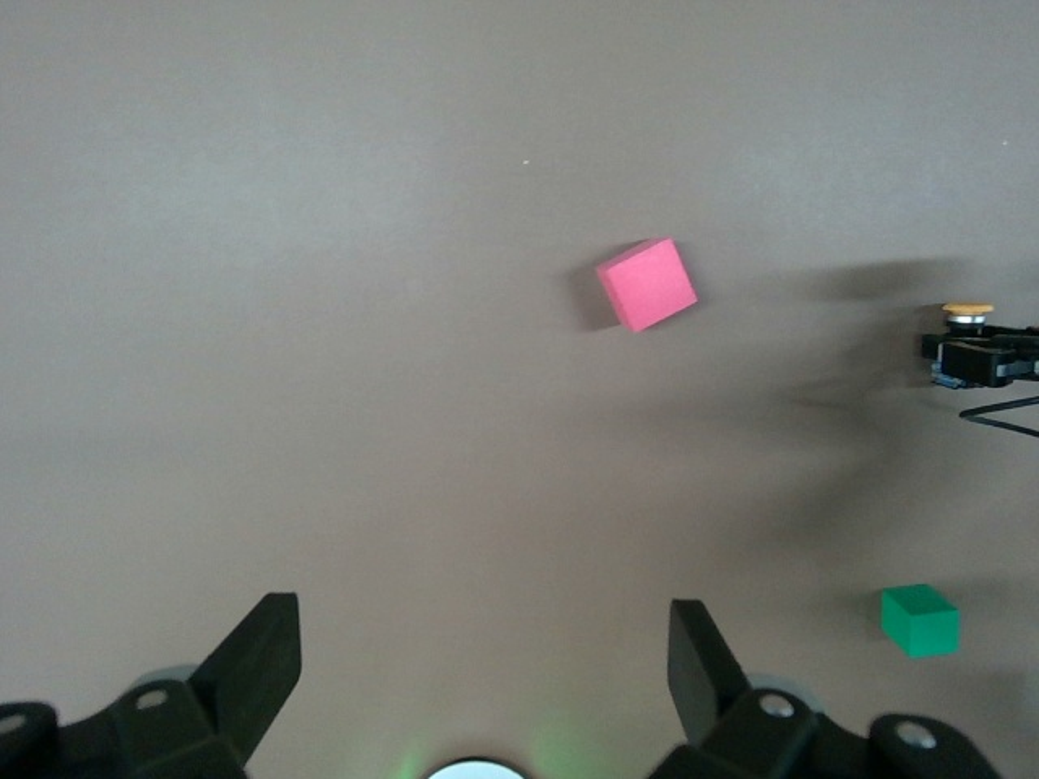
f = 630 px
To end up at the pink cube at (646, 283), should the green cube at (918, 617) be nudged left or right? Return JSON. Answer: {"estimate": "left"}
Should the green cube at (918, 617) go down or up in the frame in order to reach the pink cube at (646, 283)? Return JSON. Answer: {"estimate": "up"}
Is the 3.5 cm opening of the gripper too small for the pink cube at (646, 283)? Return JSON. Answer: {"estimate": true}
